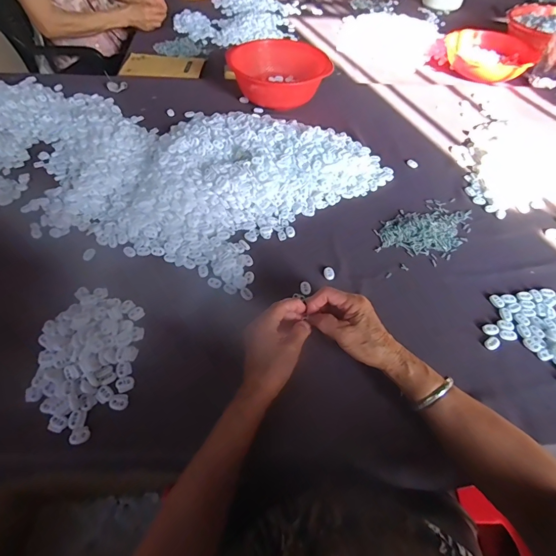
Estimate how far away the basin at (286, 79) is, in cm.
91.5
